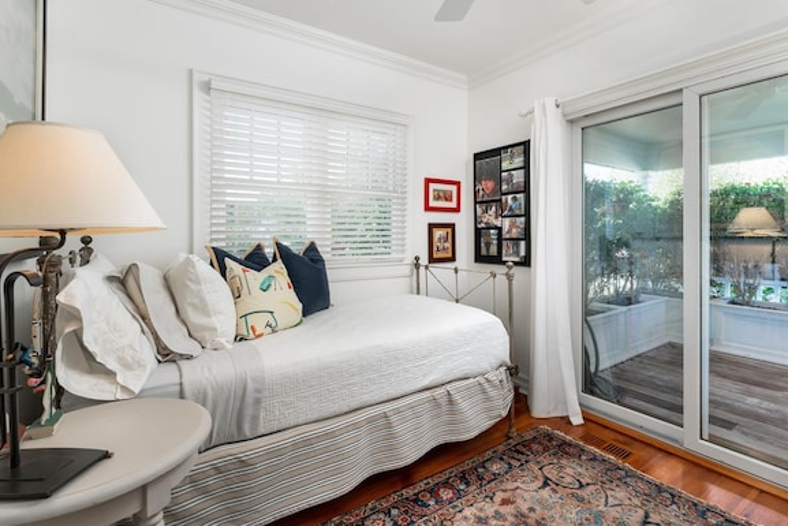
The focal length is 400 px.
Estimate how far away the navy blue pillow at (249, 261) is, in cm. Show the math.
Edges: (210, 263), (270, 260)
True span ≈ 35.0 cm
Span in the image = √((270 − 210)² + (263 − 260)²) = 60 px
Distance = focal length × true span ÷ span in the image = 400 × 35.0 ÷ 60 = 233.3 cm
